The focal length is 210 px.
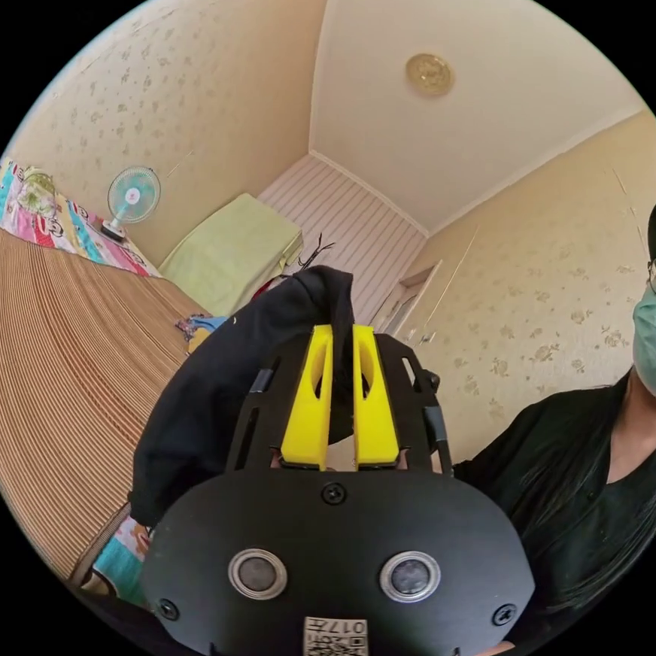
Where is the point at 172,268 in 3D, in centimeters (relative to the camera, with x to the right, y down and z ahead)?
(-151.4, -56.6, 171.0)

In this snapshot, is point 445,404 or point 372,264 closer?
point 445,404

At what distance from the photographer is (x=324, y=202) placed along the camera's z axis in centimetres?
254.1

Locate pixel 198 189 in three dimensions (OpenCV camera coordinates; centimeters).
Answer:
(-116.2, -119.9, 144.3)

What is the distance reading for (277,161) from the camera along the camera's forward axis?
6.895ft

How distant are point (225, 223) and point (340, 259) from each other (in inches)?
55.44

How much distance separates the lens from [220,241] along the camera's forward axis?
184.3 cm

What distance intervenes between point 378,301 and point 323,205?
146.3cm

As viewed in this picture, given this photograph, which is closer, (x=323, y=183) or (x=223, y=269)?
(x=223, y=269)

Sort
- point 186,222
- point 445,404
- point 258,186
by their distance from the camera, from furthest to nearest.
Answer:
1. point 258,186
2. point 186,222
3. point 445,404

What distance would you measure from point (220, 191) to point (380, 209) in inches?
80.77

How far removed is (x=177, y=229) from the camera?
155.5cm

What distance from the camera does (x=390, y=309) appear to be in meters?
2.657

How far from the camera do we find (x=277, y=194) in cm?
245.1

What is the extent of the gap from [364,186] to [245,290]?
2.182 metres

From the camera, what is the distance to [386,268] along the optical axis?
266.8cm

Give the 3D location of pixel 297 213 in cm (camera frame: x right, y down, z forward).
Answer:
(-41.0, -146.9, 249.5)

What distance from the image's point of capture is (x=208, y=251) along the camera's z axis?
5.895 feet

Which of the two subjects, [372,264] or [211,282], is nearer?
[211,282]

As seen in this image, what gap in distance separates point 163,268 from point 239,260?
2.569ft

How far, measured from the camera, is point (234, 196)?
197.6 cm

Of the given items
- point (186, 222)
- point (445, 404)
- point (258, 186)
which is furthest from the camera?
point (258, 186)

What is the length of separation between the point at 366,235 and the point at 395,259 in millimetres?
495
